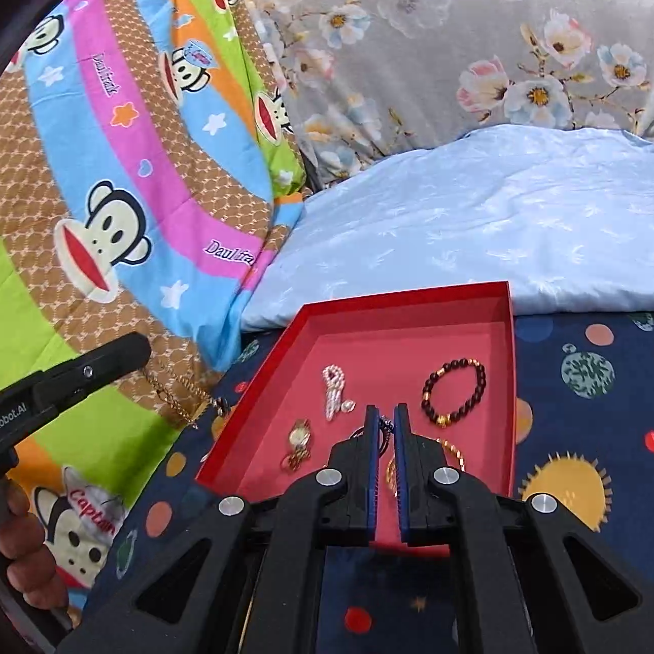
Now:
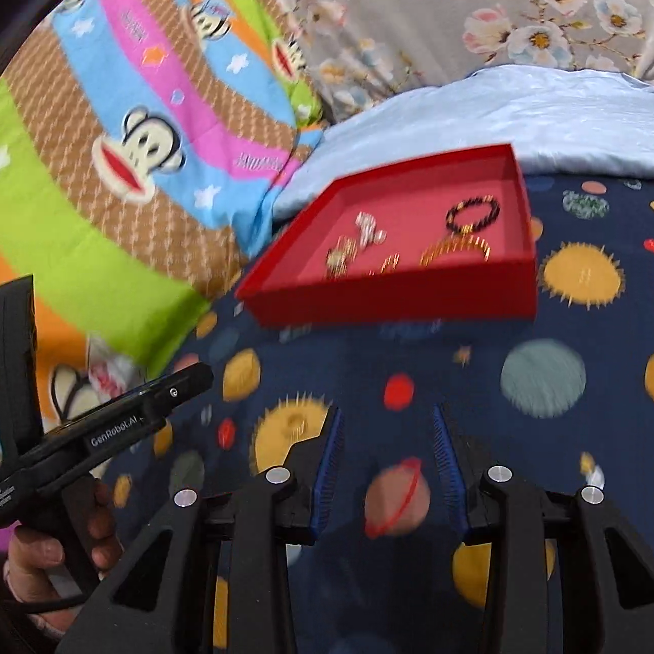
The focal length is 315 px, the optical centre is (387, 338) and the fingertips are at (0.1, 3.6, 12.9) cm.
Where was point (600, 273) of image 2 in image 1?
[585, 496]
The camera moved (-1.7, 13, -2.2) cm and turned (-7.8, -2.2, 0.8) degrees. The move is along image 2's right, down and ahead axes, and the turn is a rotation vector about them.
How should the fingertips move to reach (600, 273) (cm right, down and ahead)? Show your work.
Same point in image 1: (585, 496)
Lens distortion: too large to triangulate
Estimated depth ≈ 19.1 cm
Right of the camera ≈ 15.8 cm
Down from the camera ≈ -4.8 cm
Offset = (right, down, depth) - fingertips = (15.8, -4.8, 19.1) - (0.1, 3.6, 12.9) = (15.7, -8.4, 6.2) cm
Is that point where the fingertips would close? no
